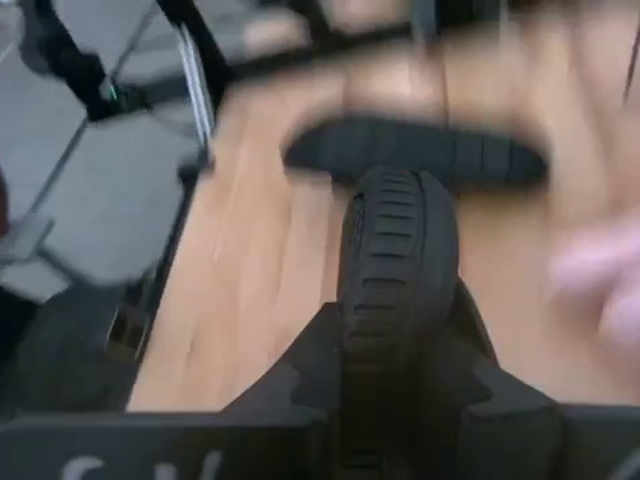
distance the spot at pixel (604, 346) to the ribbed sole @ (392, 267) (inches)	12.5
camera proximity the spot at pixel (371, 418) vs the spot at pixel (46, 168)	spot at pixel (371, 418)
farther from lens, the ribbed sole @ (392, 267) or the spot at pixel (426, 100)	spot at pixel (426, 100)
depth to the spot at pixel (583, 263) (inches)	11.1
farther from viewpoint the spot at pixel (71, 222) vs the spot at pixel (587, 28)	spot at pixel (71, 222)
